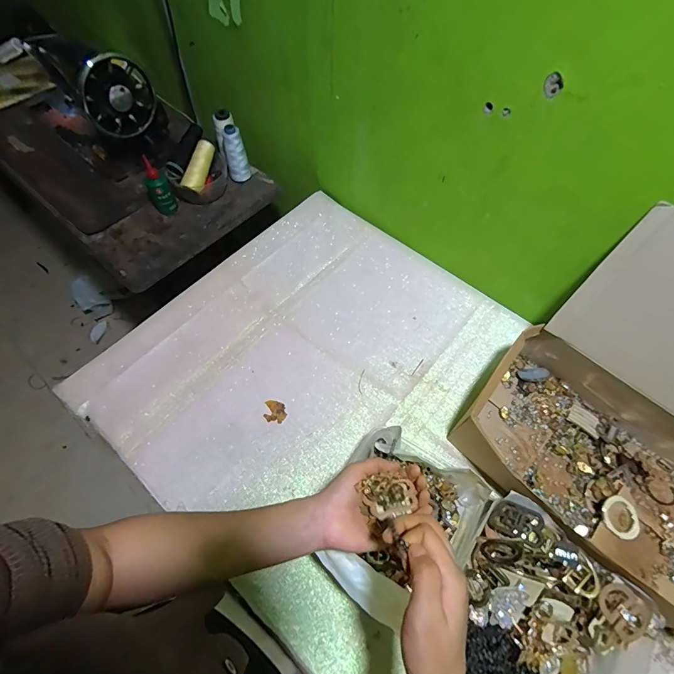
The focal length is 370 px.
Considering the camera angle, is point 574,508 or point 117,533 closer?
point 117,533

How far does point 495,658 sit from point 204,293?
64.8 centimetres

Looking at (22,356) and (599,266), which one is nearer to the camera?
(599,266)

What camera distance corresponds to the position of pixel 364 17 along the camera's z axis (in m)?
0.49

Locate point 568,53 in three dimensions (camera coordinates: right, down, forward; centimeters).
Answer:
(23.7, -29.1, 37.7)

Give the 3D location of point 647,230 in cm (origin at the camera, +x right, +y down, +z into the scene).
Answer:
(35.2, -12.1, 41.7)

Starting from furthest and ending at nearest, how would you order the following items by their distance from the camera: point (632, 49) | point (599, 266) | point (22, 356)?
point (22, 356) > point (599, 266) > point (632, 49)

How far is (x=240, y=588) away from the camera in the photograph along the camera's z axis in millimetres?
458

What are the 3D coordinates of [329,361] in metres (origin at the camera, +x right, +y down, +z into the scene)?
(-0.012, 0.041, 0.615)

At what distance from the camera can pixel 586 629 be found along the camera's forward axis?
1.306ft

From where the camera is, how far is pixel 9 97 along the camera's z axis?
934 mm

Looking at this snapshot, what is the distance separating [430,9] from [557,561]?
0.64 m

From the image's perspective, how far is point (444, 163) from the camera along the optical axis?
21.88 inches

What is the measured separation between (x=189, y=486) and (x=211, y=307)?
29.9 centimetres

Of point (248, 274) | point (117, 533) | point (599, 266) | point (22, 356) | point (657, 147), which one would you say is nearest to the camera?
point (117, 533)

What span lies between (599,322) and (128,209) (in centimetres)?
85.6

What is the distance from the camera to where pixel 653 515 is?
48.5 cm

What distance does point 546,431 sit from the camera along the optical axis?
0.54 meters

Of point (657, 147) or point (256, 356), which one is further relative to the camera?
point (256, 356)

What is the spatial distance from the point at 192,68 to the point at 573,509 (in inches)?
42.19

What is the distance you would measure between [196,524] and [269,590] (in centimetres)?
19.1

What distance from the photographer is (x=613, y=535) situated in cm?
47.5

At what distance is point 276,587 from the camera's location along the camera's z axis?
1.507 ft
